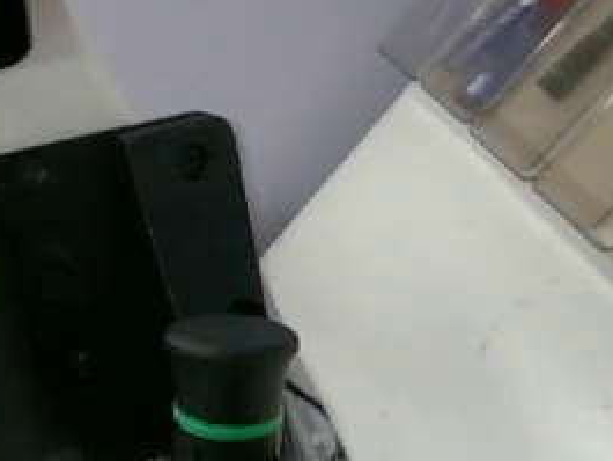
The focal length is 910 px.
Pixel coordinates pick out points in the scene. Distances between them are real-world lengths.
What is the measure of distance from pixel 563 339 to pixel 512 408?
0.156 feet

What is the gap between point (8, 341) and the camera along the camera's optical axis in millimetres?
167

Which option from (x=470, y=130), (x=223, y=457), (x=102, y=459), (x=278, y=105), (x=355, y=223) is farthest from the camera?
(x=278, y=105)

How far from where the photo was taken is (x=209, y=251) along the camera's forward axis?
0.599 feet

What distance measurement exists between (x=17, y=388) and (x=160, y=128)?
0.192ft

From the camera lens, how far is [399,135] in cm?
73.4

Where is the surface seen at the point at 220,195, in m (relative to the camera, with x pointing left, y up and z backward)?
(0.018, 0.007, -0.186)

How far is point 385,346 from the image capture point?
61.7 cm

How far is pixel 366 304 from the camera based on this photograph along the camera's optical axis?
656 millimetres

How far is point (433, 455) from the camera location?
53.6 cm

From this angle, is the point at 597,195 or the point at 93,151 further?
the point at 597,195

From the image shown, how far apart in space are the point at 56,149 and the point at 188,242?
3.2cm

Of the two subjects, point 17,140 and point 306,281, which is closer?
point 17,140

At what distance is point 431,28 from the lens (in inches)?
30.50

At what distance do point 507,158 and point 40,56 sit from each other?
0.471 metres

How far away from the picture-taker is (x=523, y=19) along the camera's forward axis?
679 millimetres

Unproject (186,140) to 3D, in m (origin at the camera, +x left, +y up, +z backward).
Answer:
(0.024, 0.018, -0.185)

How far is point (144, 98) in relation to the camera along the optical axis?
0.742 metres

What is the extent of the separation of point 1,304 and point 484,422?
1.317ft

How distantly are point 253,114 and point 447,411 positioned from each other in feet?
1.086

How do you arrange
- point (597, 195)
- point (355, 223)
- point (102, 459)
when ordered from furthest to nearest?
point (355, 223) → point (597, 195) → point (102, 459)

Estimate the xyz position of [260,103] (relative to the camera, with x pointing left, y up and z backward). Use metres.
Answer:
(0.040, 0.104, -0.770)

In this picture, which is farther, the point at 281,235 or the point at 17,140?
the point at 281,235
